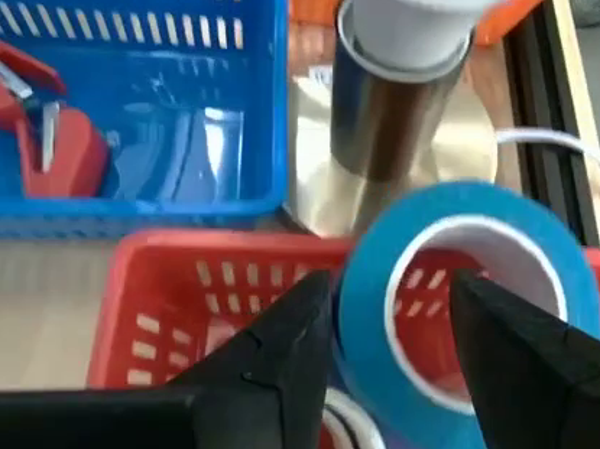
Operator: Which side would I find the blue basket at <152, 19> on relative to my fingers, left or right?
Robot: left
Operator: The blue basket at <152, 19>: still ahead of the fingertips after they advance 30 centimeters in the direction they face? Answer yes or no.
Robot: no
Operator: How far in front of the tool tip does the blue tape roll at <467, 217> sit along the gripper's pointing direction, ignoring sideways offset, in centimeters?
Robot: 0.7 centimeters
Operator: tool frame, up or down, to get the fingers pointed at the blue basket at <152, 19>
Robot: up
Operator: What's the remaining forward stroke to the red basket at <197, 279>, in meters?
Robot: 0.023 meters
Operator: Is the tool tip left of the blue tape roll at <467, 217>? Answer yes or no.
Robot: yes
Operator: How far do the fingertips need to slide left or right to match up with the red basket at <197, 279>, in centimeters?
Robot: left: 5.6 centimeters
